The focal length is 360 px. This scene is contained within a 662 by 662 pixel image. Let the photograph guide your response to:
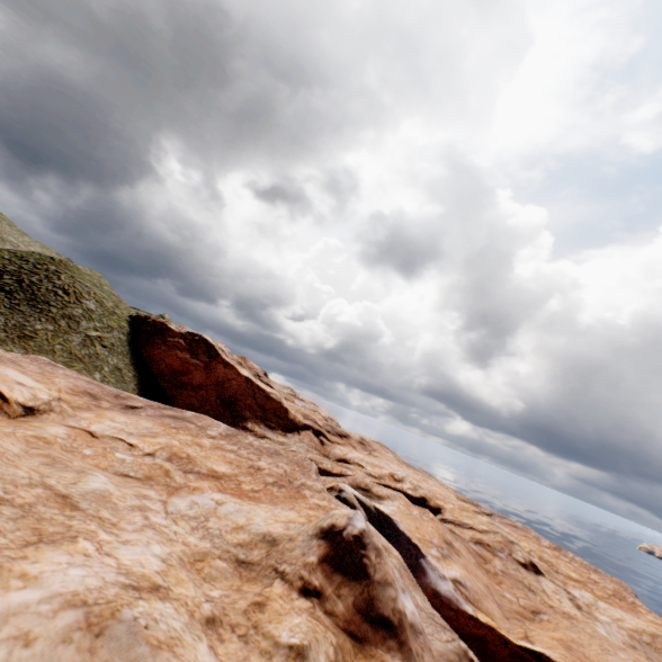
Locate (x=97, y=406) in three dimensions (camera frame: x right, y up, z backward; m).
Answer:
(-15.85, -5.18, -24.45)

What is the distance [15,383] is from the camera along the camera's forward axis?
2018 cm

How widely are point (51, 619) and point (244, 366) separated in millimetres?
52490

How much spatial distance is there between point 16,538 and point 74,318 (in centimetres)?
3235

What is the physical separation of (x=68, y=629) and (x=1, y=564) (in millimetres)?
2277

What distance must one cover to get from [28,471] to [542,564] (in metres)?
51.8

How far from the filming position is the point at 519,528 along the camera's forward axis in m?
51.7

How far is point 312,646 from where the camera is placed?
1095 cm

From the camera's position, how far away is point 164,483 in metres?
18.3

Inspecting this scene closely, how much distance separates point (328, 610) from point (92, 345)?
34.0 meters

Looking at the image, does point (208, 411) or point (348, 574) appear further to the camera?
point (208, 411)

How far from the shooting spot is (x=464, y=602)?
1908 centimetres

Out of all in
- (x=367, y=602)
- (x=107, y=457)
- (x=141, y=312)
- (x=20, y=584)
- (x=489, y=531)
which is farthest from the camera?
(x=141, y=312)

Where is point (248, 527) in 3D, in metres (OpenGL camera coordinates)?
(-3.73, -8.85, -16.37)

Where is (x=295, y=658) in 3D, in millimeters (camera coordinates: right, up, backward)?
(-1006, -9250, -10369)

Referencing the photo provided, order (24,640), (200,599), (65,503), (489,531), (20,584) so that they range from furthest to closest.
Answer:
(489,531) → (65,503) → (200,599) → (20,584) → (24,640)

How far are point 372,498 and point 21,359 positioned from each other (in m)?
26.8

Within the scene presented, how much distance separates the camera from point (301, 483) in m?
23.2

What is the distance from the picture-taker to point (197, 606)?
1052cm

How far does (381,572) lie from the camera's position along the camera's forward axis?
47.9ft

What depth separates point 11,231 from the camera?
64.6m

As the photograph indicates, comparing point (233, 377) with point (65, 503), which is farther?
point (233, 377)

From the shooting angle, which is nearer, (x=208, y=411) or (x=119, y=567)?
(x=119, y=567)
